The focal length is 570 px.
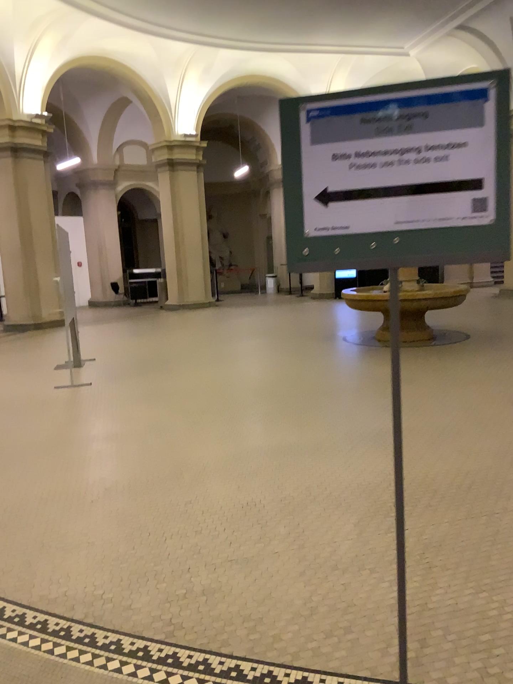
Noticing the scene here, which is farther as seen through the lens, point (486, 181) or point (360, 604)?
point (360, 604)

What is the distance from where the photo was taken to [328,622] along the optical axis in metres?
2.25

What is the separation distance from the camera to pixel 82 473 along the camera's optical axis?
4.01 metres

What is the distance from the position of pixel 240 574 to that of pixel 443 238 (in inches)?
76.7

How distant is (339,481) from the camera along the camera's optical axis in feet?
11.9

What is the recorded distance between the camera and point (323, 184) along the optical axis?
1.33 m

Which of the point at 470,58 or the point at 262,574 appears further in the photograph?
the point at 262,574

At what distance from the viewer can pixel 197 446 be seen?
444 cm

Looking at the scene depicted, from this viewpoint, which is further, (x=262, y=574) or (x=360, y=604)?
(x=262, y=574)

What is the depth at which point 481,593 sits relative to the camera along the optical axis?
239 centimetres

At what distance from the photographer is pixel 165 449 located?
14.5ft

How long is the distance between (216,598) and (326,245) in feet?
5.86

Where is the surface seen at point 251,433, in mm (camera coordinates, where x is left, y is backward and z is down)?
(34, -4688, 810)

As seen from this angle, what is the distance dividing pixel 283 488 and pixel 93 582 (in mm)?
1323

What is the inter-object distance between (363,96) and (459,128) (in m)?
0.22

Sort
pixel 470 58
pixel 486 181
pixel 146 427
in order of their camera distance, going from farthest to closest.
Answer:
1. pixel 146 427
2. pixel 470 58
3. pixel 486 181

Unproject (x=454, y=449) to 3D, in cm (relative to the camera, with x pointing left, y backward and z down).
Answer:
(-142, -405, 81)

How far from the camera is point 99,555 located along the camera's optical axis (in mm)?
2855

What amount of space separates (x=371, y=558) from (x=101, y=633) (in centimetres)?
124

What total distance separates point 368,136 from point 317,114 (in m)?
0.13

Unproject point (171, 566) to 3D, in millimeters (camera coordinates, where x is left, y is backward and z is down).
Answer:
(404, -2727, 1112)

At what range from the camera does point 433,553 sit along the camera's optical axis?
270 cm

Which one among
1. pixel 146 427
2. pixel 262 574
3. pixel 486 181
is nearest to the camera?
pixel 486 181
